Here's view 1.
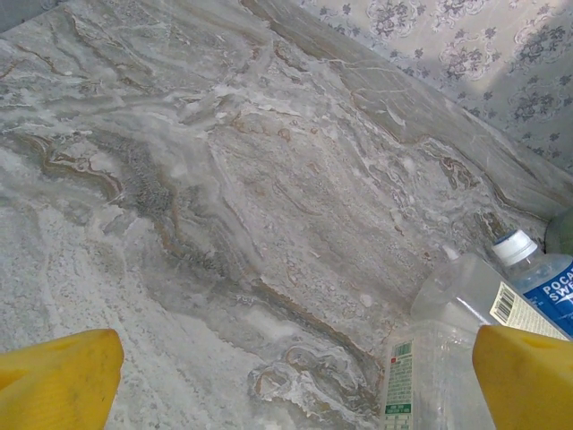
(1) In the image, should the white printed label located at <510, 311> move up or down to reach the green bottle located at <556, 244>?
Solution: up
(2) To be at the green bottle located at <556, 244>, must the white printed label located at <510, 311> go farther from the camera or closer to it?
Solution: farther
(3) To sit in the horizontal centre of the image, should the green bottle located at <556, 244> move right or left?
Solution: left
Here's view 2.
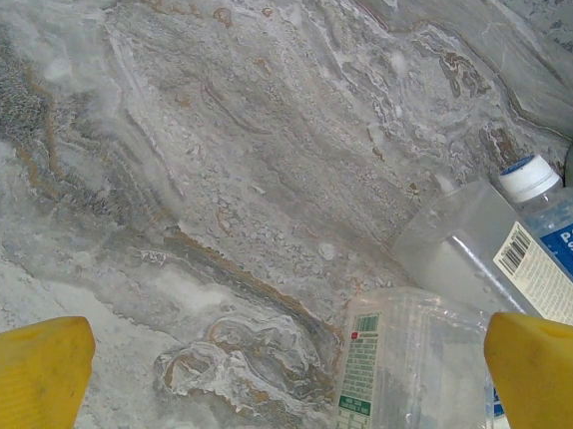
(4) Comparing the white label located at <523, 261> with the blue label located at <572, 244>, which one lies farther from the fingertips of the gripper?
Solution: the blue label
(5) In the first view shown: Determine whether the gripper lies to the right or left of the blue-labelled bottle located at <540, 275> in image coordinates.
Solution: left
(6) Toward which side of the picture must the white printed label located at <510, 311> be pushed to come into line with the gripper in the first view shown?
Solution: left
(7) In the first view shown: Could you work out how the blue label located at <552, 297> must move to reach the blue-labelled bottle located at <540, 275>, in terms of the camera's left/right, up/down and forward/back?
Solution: 0.1 in to the left, then 0.6 in up, then 0.4 in forward
